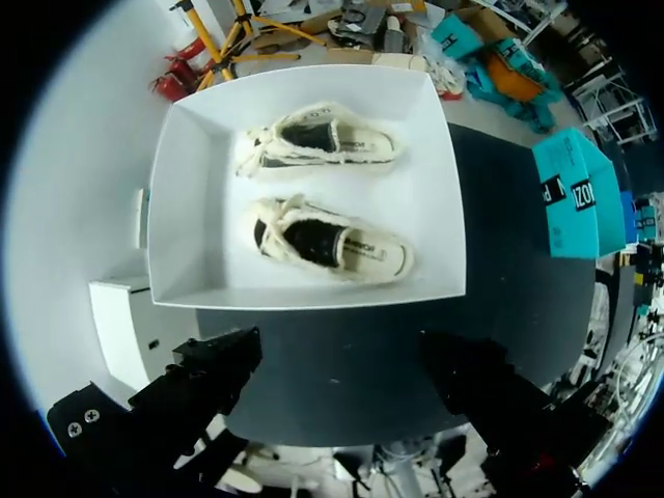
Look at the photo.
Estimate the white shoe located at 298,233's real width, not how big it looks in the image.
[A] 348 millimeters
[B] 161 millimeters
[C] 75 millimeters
[C] 75 millimeters
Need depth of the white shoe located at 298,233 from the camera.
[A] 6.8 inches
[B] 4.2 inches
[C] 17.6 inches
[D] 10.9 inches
[D] 10.9 inches
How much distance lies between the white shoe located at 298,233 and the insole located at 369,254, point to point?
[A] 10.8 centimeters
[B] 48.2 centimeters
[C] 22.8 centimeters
[A] 10.8 centimeters
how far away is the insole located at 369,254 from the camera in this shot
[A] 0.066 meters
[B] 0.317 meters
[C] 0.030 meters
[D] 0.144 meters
[B] 0.317 meters
